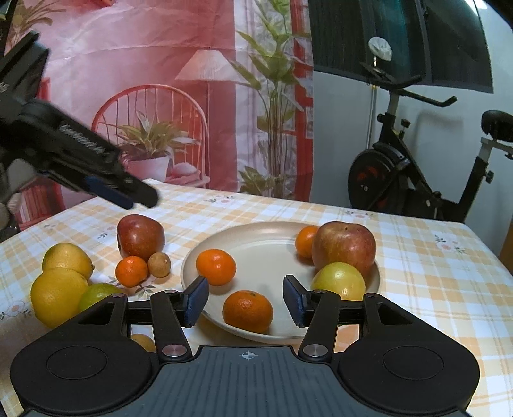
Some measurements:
Query: Ignore everything else; how wide is the brown fruit @ (x=159, y=264)? Report lengths in millimetres.
Result: That'd be about 25 millimeters.
Query: Which is nearest the camera out of the beige plate and the red apple?
Result: I'd say the red apple.
Query: Quick one: depth of the brown fruit @ (x=159, y=264)? Report lengths in millimetres.
Result: The brown fruit @ (x=159, y=264) sits about 239 millimeters away.
Query: Which of these two is further from the camera: the small mandarin, the yellow-green fruit @ (x=338, y=282)?
Result: Farther: the small mandarin
Query: Kindly provide the distance between the brown fruit @ (x=159, y=264) and the beige plate @ (x=265, y=243). Report lengths in millimetres.
Result: ~133 millimeters
